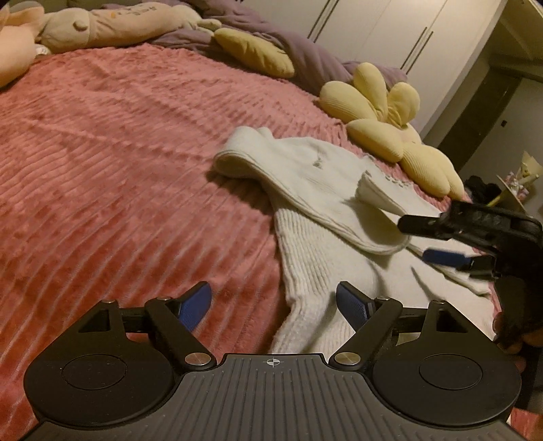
Input: Is the purple blanket located at (305, 51) nearer to the camera than the pink ribbed bedspread located at (118, 163), or the other way round? Reply in plain English.
Output: Looking at the pink ribbed bedspread located at (118, 163) and the purple blanket located at (305, 51), what sits nearer the lens is the pink ribbed bedspread.
Input: What is the direct line distance between the yellow flower-shaped cushion located at (383, 125) and the small white knit sweater located at (322, 217) in meters? Reply in plain English.
Output: The actual distance between the yellow flower-shaped cushion located at (383, 125) and the small white knit sweater located at (322, 217) is close to 0.457 m.
Input: From the camera, how far is the yellow flower-shaped cushion located at (383, 125) in meters? Reply in plain English.
Output: The yellow flower-shaped cushion located at (383, 125) has a depth from the camera of 0.547 m.
Input: What distance is the yellow pillow located at (255, 51) from the camera at in meters? Reply in plain English.
Output: The yellow pillow located at (255, 51) is at a depth of 0.635 m.
Input: please estimate depth for the small white knit sweater located at (322, 217)
Give it in meters. Reply in plain English.
Output: The small white knit sweater located at (322, 217) sits 0.229 m from the camera.
Input: Need depth of the spot at pixel (364, 341) from the camera. Give it in meters. Reply in plain English.
Output: The camera is separated from the spot at pixel (364, 341) by 0.069 m.
Input: By how much does the camera's distance to the spot at pixel (256, 120) exceed its distance to the spot at pixel (378, 257) in meters? Reply in plain English.
Output: The depth of the spot at pixel (256, 120) exceeds that of the spot at pixel (378, 257) by 0.157 m.
Input: Does the camera see the spot at pixel (130, 111) from a shorter distance than the spot at pixel (170, 262)?
Output: nope
